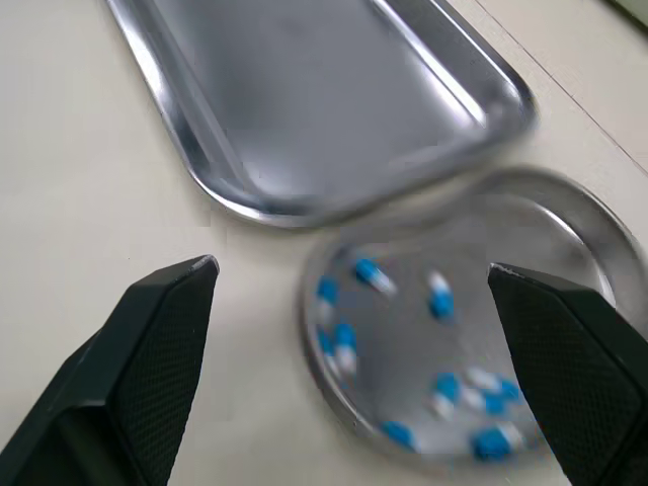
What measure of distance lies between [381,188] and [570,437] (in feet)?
0.533

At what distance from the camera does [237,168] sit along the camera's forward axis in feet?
0.668

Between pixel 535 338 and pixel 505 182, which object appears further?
pixel 505 182

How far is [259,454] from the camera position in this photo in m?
0.137

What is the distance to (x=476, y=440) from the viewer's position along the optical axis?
155mm

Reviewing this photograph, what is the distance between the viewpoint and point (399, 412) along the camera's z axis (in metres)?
0.154

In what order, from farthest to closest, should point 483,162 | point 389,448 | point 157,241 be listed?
1. point 483,162
2. point 157,241
3. point 389,448

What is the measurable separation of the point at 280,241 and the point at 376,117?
111 mm

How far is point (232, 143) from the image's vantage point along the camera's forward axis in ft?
0.699

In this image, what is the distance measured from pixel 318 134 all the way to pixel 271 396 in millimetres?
149

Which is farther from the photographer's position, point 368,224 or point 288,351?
point 368,224

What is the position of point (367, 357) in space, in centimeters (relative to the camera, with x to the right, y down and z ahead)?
(1.7, 4.7, 16.5)

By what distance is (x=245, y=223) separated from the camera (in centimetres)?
19.2

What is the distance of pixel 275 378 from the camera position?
0.153m

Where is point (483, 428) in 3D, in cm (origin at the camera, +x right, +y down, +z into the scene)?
(6.4, 7.4, 15.9)

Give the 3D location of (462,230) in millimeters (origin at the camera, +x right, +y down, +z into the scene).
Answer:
(69, -7, 202)

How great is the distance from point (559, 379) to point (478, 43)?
260 mm

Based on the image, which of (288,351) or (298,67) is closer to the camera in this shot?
(288,351)

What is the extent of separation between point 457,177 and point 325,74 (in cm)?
11.1

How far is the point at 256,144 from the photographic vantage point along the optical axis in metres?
0.218

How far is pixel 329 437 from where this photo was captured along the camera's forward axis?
14.8cm

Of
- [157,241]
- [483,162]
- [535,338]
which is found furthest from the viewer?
[483,162]

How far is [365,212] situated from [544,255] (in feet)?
0.323
